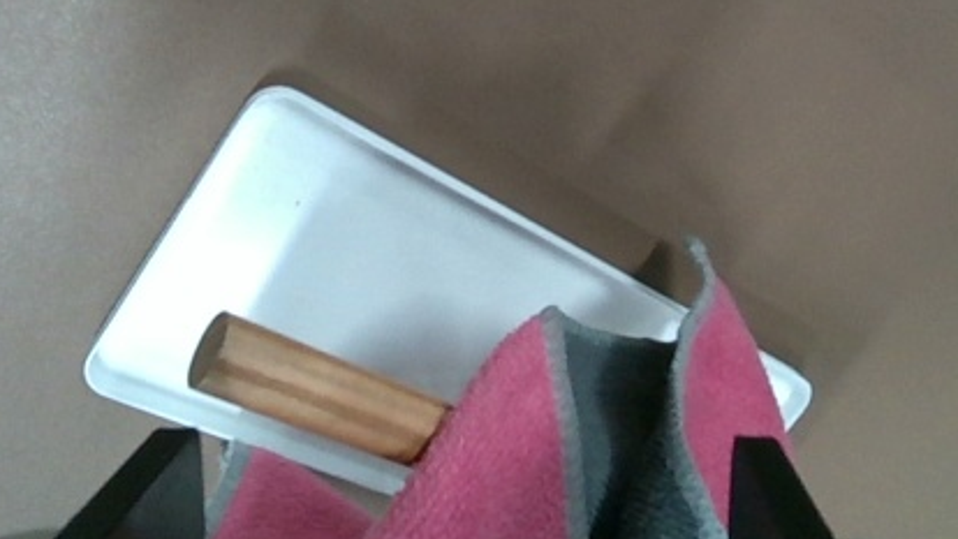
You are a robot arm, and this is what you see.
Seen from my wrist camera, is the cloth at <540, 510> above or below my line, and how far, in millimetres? Down: 6mm
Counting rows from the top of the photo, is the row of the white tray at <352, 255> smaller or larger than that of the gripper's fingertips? Smaller
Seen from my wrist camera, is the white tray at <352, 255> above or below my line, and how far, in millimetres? Up: 21mm
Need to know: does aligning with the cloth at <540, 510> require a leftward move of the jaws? Nope
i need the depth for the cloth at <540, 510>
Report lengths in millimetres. 169mm
